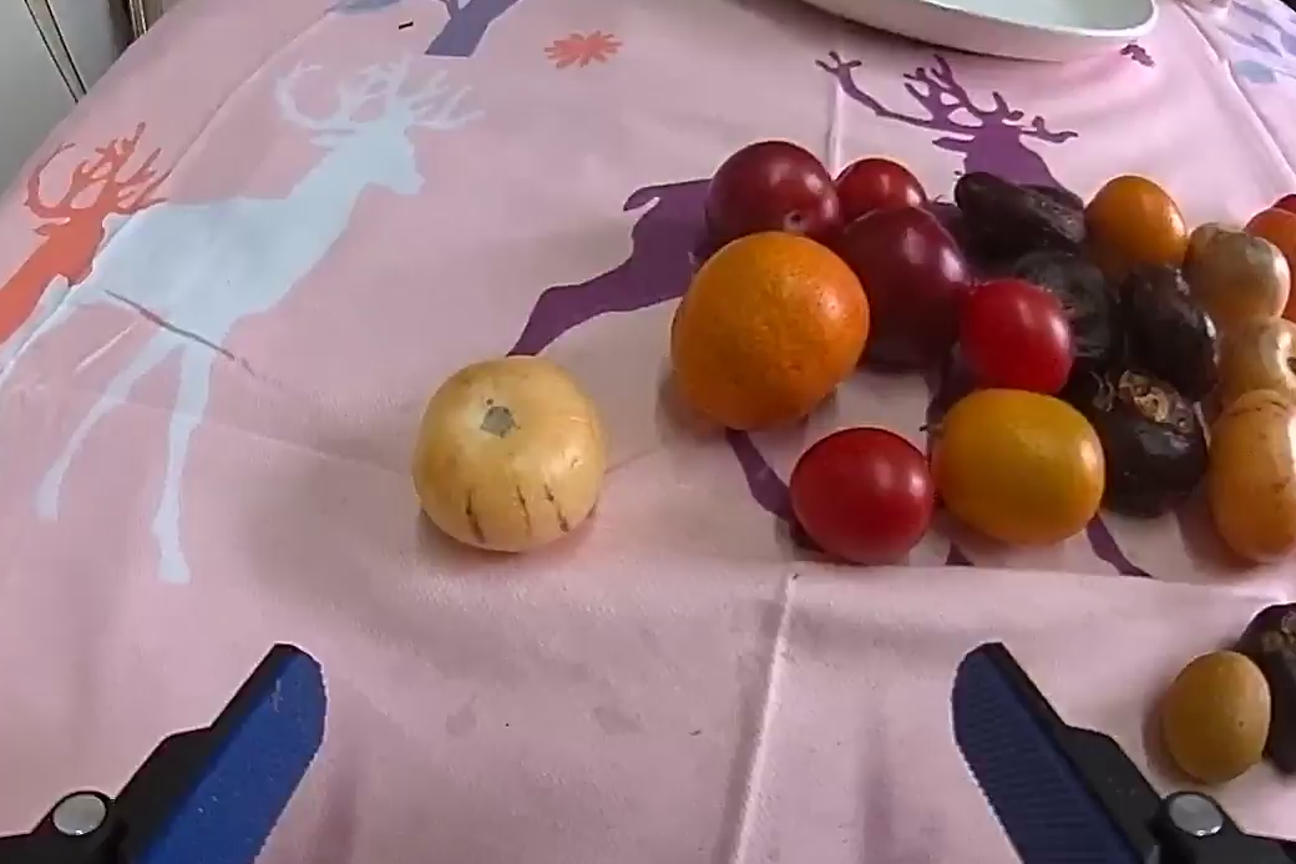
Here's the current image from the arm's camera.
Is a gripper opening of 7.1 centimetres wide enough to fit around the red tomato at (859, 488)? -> Yes
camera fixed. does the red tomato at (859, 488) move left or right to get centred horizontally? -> Left
